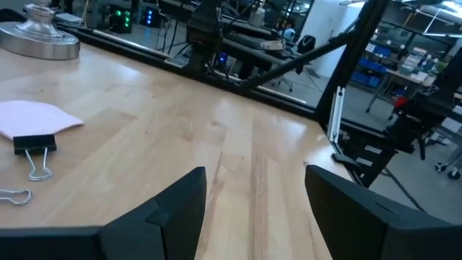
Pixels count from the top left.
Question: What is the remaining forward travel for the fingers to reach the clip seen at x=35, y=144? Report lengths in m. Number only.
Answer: 0.117

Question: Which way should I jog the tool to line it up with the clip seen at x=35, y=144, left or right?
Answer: left

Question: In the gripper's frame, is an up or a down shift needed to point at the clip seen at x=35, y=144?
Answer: down

